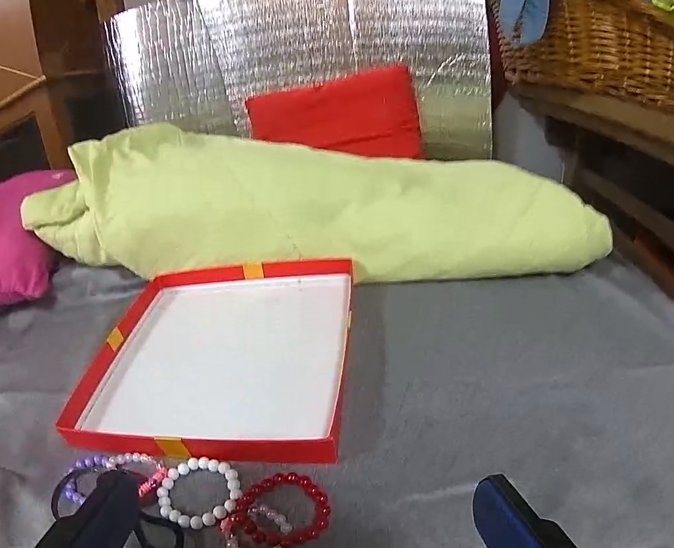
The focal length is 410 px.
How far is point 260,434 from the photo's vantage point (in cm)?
28.8

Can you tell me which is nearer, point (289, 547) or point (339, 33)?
point (289, 547)

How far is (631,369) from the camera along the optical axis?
31.8cm

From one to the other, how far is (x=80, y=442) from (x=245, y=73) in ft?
3.06

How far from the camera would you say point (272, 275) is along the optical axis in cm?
49.2

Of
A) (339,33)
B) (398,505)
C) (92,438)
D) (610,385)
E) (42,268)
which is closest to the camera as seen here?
(398,505)

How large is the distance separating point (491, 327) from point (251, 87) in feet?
2.82

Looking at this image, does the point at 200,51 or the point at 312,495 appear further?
the point at 200,51

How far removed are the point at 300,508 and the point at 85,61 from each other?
3.903 feet

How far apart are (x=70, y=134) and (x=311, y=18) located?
0.66m

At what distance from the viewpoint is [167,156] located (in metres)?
0.54

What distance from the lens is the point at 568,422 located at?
27.5cm

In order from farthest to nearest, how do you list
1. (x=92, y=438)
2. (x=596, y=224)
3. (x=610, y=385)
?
(x=596, y=224) → (x=610, y=385) → (x=92, y=438)

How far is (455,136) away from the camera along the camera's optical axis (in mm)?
955

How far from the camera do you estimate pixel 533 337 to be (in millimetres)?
373

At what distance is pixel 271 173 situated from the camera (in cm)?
49.5

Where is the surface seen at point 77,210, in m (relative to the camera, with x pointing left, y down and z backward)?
(0.381, -0.115, -0.512)

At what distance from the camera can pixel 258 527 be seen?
22.0cm

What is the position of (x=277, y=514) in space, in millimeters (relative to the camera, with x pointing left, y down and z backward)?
(38, 157, -229)

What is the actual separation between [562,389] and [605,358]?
7.9 centimetres

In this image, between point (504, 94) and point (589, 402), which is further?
point (504, 94)

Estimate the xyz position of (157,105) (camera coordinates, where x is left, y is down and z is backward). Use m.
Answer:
(0.473, -0.489, -0.968)

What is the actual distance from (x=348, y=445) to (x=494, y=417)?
0.395 feet
